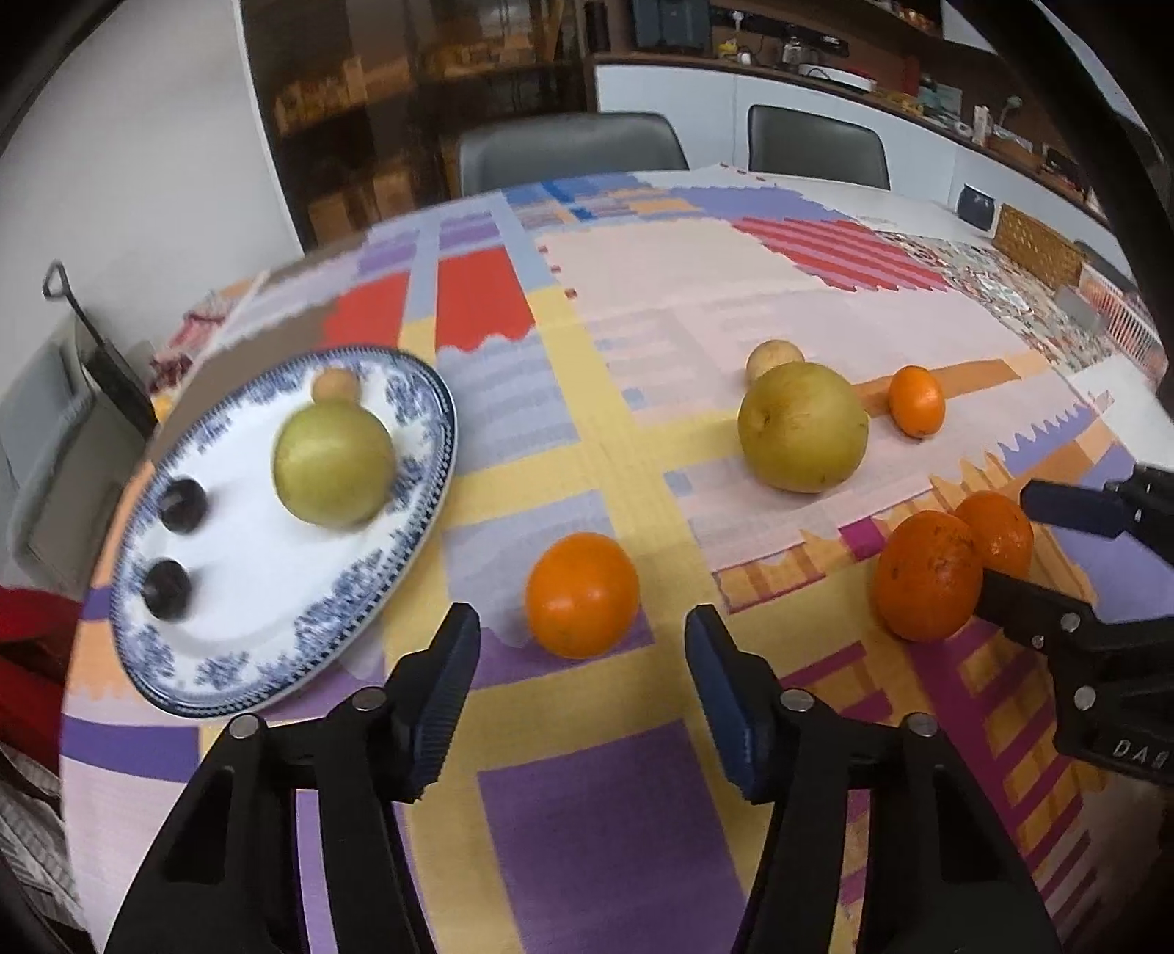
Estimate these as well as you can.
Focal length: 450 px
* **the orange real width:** 3.2 cm
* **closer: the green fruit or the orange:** the orange
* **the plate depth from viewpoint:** 12.1 cm
